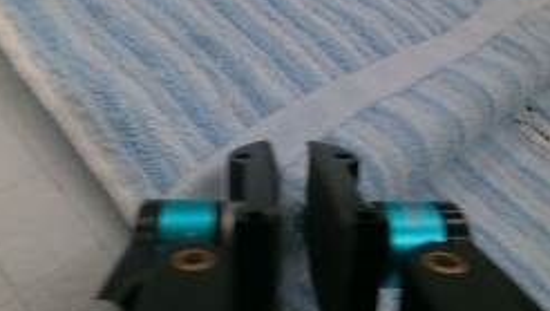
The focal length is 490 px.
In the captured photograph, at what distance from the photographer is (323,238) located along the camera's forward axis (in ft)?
0.289

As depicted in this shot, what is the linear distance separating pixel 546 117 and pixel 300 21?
10.2 centimetres

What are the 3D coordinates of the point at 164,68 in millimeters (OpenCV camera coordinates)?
(-31, -24, 135)

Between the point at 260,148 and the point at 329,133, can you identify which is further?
the point at 329,133

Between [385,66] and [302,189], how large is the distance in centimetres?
8.6

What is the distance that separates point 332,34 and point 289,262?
10.4cm

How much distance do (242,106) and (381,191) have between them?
44 millimetres

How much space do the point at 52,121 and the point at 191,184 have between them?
40mm

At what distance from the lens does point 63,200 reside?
112 millimetres

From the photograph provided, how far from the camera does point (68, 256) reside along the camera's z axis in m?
0.105

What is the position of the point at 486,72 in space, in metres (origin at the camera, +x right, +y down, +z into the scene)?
(0.074, -0.029, 0.177)

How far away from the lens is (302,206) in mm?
102

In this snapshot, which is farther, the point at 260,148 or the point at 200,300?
the point at 260,148

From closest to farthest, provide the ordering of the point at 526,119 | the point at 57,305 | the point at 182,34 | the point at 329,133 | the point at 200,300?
the point at 200,300
the point at 57,305
the point at 329,133
the point at 182,34
the point at 526,119

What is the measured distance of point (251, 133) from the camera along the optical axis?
125mm

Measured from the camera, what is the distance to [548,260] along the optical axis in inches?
5.50

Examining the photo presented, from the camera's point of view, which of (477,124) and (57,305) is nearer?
(57,305)

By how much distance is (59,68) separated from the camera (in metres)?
0.114

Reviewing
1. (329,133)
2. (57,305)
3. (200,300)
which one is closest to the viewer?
(200,300)

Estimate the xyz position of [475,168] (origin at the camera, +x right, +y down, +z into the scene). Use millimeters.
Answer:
(64, 4, 160)

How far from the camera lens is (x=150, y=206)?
80mm

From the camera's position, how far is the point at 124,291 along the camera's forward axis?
63 mm

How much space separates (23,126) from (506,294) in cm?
11.2
